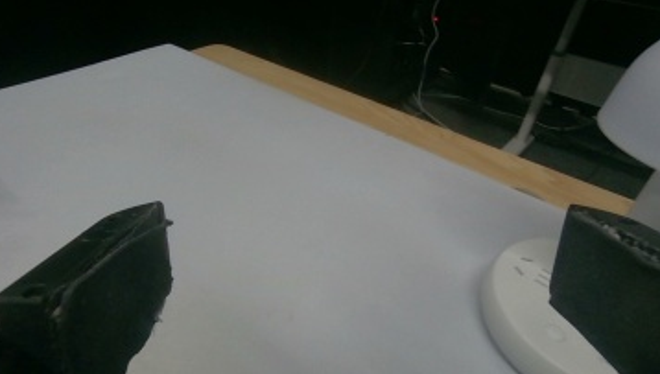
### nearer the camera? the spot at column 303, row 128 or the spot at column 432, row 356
The spot at column 432, row 356.

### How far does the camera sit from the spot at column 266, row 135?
43.0 cm.

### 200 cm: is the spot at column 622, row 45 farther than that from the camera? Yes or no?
No.

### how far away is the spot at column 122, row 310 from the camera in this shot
6.8 cm.

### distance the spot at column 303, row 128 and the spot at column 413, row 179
13.8 cm.

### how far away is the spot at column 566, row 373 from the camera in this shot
21.2 cm.

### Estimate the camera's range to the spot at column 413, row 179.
38.7 cm.

